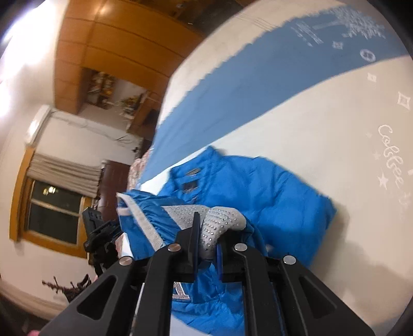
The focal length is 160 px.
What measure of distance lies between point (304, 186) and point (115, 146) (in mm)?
2973

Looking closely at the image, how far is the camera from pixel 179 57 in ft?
4.813

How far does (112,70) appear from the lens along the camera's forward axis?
57.14 inches

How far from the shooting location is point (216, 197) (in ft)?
0.870

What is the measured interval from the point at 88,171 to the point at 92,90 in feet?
4.888

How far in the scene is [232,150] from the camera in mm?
284

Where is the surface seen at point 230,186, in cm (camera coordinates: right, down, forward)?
(3.7, 1.8, 24.7)

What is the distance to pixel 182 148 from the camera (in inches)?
17.61

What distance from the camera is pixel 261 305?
0.038 metres

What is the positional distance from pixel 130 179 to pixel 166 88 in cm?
146.7

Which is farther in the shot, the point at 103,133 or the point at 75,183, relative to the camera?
the point at 103,133

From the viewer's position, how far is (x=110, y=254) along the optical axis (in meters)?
0.335

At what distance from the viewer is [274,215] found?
16.2cm

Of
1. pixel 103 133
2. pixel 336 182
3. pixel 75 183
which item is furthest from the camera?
pixel 103 133

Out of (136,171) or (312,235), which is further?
(136,171)

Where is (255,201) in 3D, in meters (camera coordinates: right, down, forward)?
(0.064, 0.034, 0.195)

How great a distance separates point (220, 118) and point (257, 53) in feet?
0.681

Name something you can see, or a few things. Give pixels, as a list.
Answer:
- window (54, 209)
